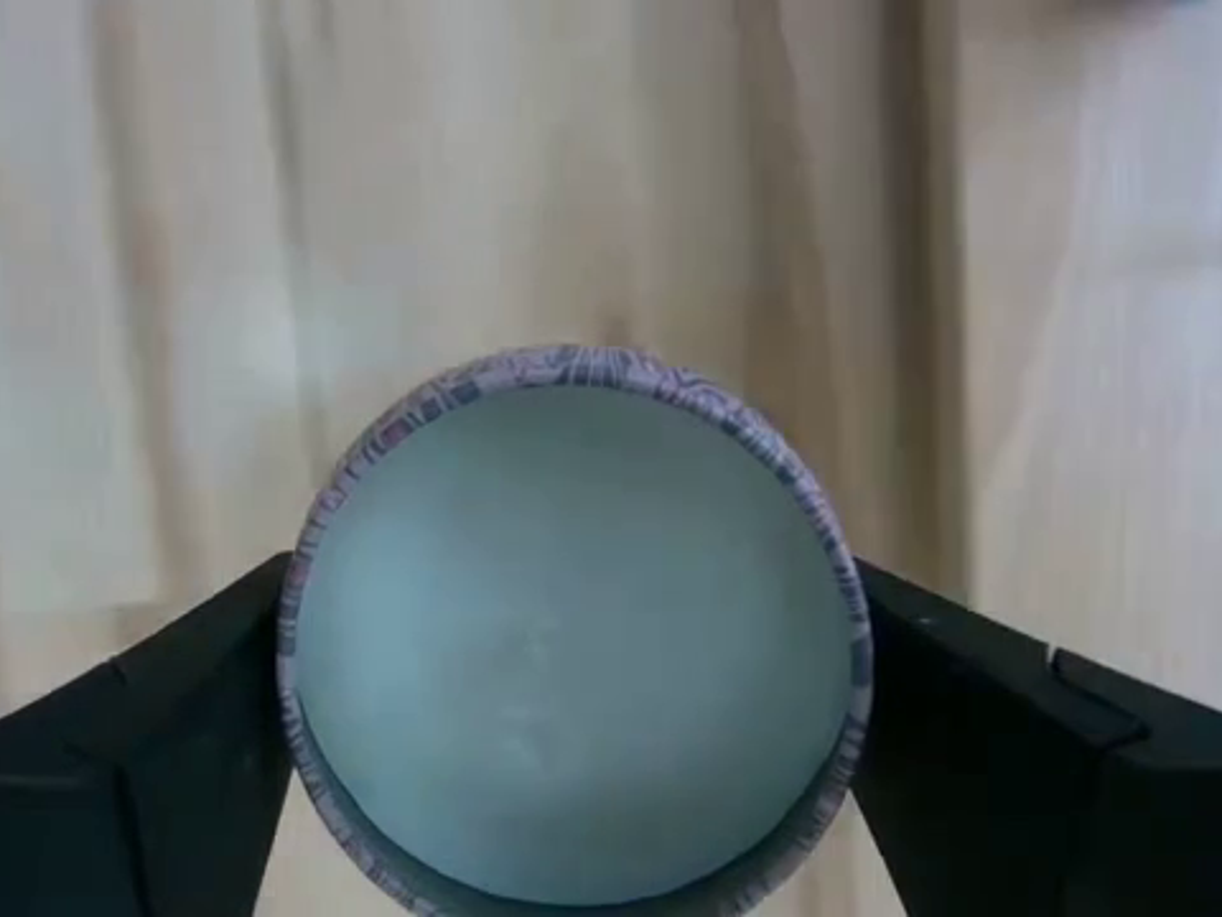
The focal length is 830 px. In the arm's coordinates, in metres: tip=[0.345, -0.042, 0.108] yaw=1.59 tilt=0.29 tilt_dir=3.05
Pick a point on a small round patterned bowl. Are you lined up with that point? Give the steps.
Small round patterned bowl: pixel (576, 640)
Spot straight below the gripper: (576, 599)
Gap right in the picture ≈ -0.002 m
Gap up in the picture ≈ 0.000 m
Picture right, in the arm's axes = (cos(yaw), sin(yaw)) = (cos(1.59), sin(1.59)) = (-0.019, 1.000)
Picture up, in the arm's axes = (-sin(yaw), cos(yaw)) = (-1.000, -0.019)
Move = gap right · picture right + gap up · picture up = -0.002 · (-0.019, 1.000) + 0.000 · (-1.000, -0.019) = (0.000, -0.002) m
Target = tip + move = (0.345, -0.042) + (0.000, -0.002) = (0.345, -0.044) m
Length of the move = √(0.000² + (-0.002)²) = 0.002 m
Lined up (within 0.02 m)? 0.002 < 0.02, so yes
